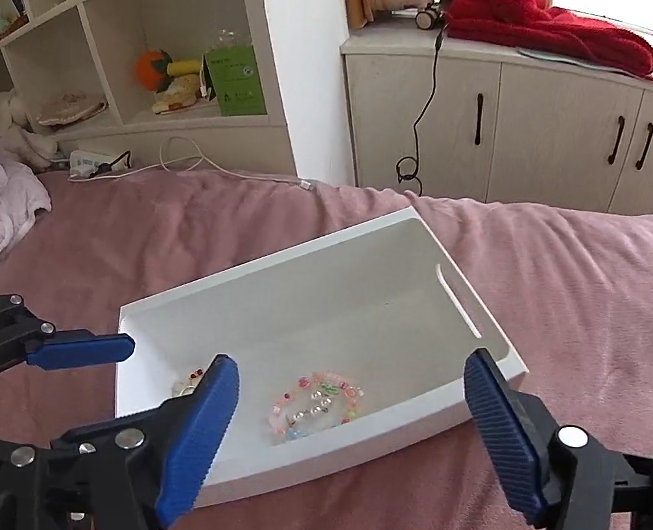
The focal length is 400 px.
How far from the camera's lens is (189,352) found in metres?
0.379

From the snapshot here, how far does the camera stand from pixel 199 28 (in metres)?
0.648

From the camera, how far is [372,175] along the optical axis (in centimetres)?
102.1

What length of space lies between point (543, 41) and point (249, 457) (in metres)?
0.914

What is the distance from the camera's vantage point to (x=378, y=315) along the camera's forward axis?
39.4cm

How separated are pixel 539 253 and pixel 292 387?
0.300m

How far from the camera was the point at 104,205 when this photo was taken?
61.1 cm

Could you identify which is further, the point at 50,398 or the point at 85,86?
the point at 85,86

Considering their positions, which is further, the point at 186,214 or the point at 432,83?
the point at 432,83

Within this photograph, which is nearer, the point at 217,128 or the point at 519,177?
the point at 217,128

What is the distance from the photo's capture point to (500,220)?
18.08 inches

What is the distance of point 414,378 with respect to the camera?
0.342 meters

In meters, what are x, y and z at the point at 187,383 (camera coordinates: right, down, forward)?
(-0.141, 0.120, 0.375)

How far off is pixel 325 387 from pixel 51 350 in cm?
24.5

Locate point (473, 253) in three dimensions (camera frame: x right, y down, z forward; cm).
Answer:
(16.3, -1.3, 42.4)

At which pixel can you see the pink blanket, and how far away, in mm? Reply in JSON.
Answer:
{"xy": [613, 341], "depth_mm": 308}

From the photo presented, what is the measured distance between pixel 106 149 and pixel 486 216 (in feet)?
2.563

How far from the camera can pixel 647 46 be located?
55.8cm
